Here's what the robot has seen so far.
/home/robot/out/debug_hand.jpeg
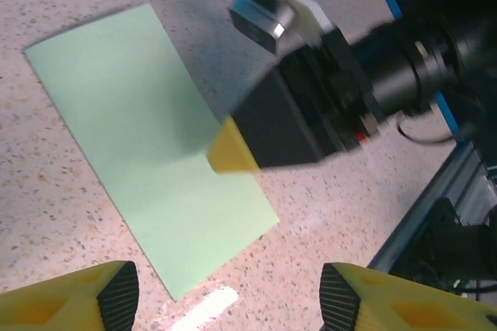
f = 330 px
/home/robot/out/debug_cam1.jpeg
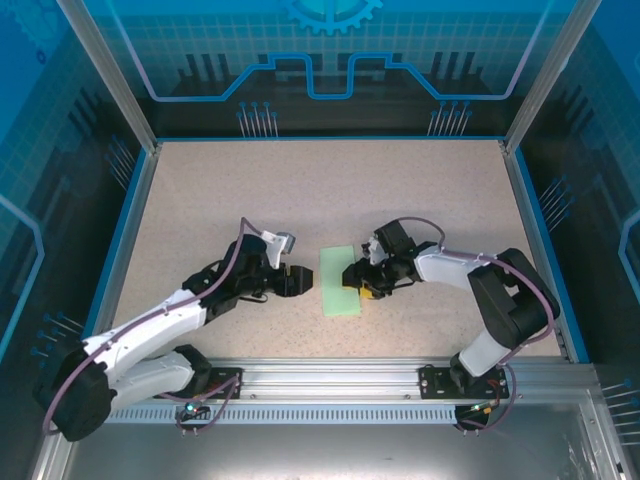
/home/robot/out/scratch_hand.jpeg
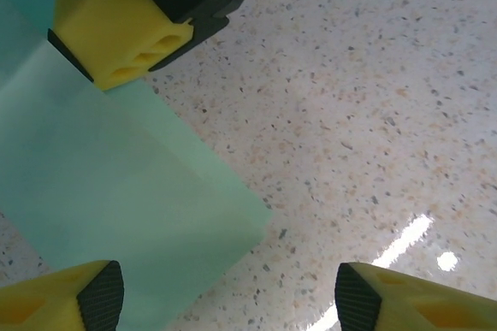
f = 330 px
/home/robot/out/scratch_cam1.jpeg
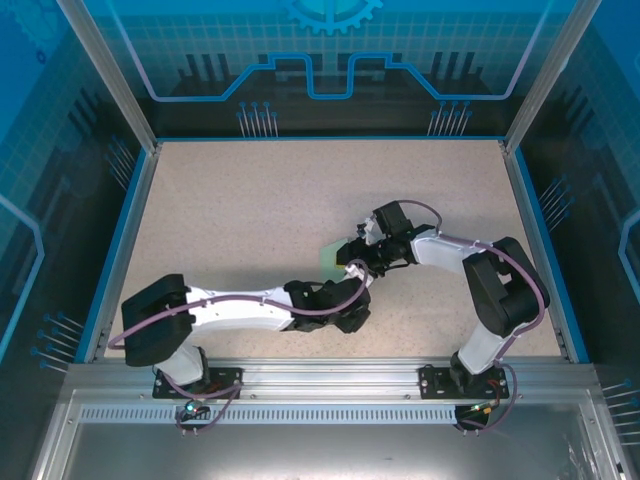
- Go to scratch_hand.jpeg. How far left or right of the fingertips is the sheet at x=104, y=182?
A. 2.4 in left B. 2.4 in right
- A. 2.4 in left
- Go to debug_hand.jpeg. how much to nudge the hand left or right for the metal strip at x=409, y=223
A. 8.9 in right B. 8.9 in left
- A. 8.9 in right
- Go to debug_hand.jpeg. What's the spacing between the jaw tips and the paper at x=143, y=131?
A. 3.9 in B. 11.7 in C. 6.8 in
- C. 6.8 in
